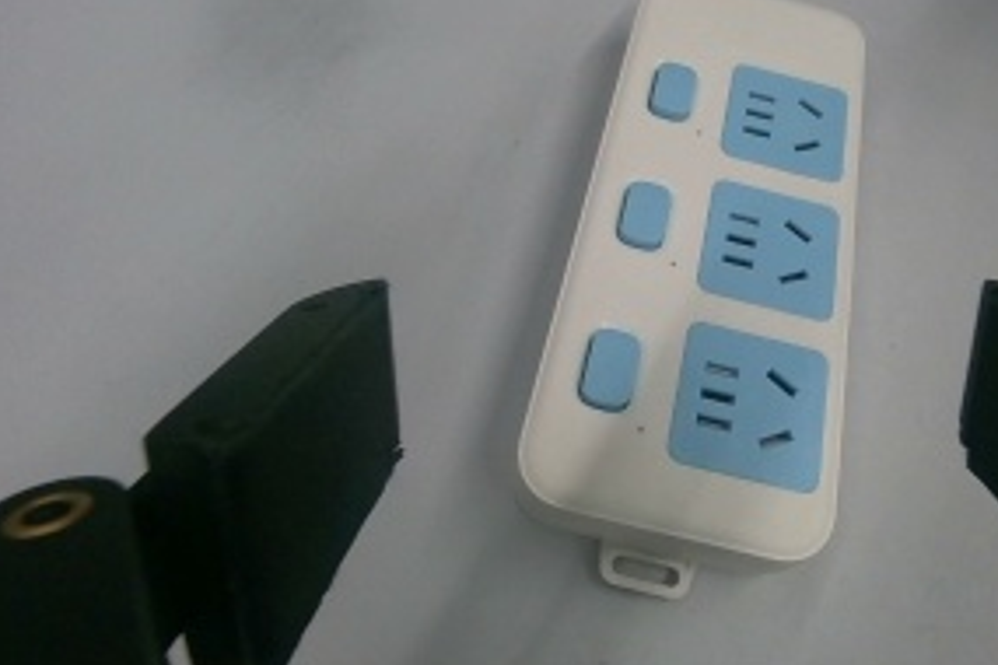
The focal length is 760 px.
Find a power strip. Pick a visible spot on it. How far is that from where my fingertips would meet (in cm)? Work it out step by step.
Where the fingertips would meet: pixel (678, 323), depth ≈ 11.4 cm
Power strip: pixel (688, 404), depth ≈ 17.2 cm
Forward = object depth - fingertip depth = 17.2 - 11.4 = 5.8 cm
Right of the fingertips ≈ 0.7 cm
Down from the fingertips ≈ 2.2 cm
Distance = √(forward² + right² + down²) = √(5.8² + 0.7² + 2.2²) = 6.2 cm
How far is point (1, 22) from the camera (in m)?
0.231
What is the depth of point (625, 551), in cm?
17.7
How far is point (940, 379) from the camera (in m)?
0.215
